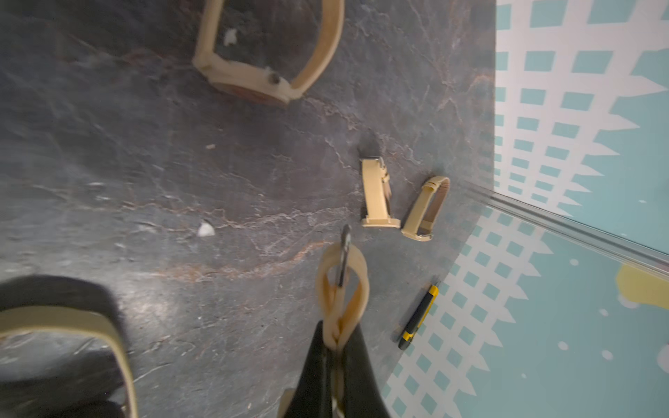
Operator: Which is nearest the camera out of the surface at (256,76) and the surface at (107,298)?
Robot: It's the surface at (256,76).
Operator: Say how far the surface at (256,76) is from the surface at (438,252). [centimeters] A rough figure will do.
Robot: Roughly 45cm.
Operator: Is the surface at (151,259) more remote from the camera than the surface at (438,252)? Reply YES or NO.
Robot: NO
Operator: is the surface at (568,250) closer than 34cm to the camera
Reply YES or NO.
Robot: NO
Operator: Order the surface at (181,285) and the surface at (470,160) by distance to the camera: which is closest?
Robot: The surface at (181,285) is closer to the camera.
